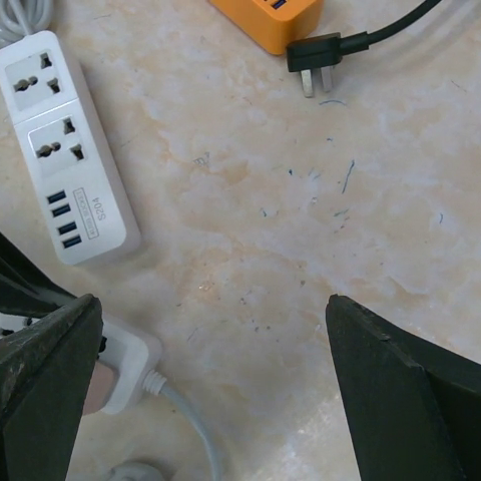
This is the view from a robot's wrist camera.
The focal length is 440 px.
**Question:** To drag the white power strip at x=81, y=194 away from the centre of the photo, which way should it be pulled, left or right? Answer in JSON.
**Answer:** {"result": "left"}

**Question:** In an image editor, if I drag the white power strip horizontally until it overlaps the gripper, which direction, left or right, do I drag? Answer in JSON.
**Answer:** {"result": "right"}

